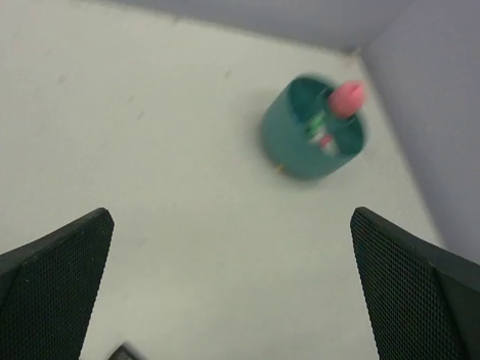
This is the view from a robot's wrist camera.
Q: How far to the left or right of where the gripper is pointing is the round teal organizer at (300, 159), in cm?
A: 8.6 cm to the right
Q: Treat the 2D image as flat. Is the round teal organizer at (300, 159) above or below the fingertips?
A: above
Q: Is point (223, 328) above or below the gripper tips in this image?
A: below
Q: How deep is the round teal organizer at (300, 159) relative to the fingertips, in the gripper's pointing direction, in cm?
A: 32.3 cm
